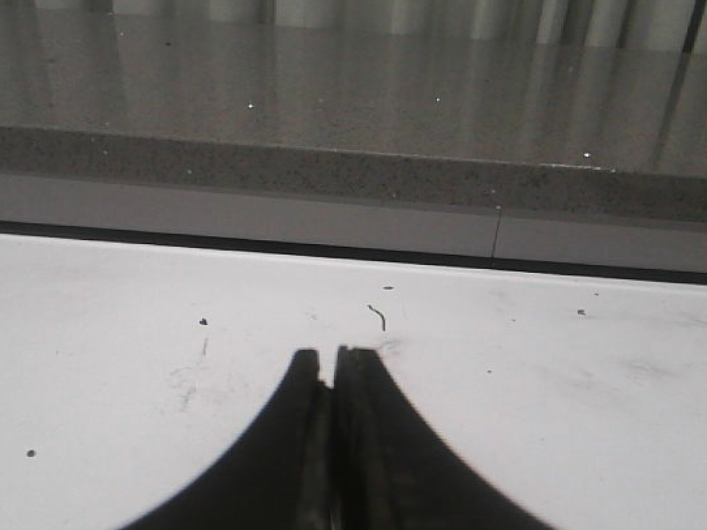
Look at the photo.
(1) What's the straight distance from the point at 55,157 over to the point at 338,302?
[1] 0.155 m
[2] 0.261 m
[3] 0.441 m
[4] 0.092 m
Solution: 2
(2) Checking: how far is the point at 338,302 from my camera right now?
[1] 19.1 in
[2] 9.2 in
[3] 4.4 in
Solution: 1
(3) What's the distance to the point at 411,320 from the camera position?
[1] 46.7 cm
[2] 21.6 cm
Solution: 1
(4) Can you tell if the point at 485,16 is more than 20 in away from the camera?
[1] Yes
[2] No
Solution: 1
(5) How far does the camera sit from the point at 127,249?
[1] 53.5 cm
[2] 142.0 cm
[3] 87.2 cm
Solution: 1
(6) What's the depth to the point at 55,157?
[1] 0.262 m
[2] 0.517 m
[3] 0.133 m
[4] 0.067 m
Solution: 2
